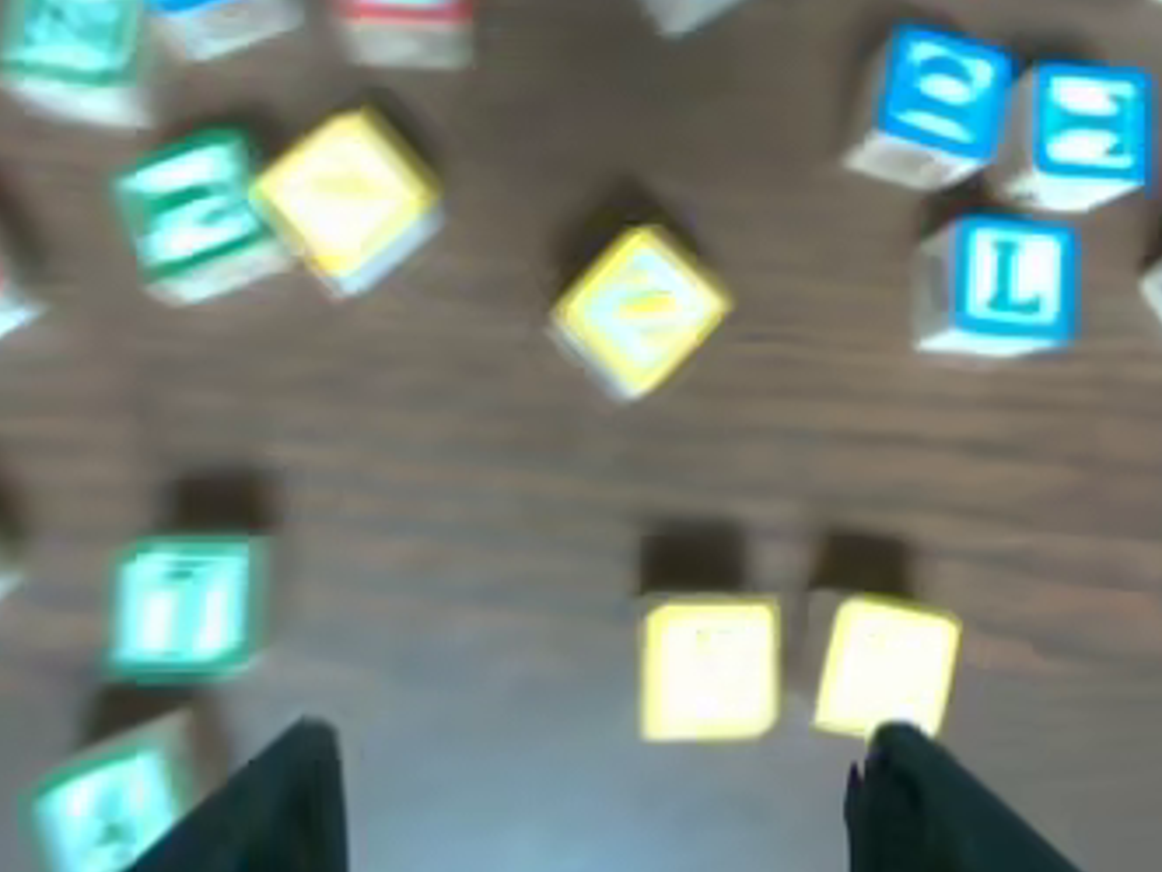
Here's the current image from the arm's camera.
Q1. If the image were flipped left-to-right, on which side of the yellow cube near (642,309) would the green-N wooden cube near (208,243) be, right or left?
A1. Right.

Q2. Hit the green-N wooden cube near (208,243) from its left side, as seen in the image: would it move toward the picture's middle?
A2. Yes.

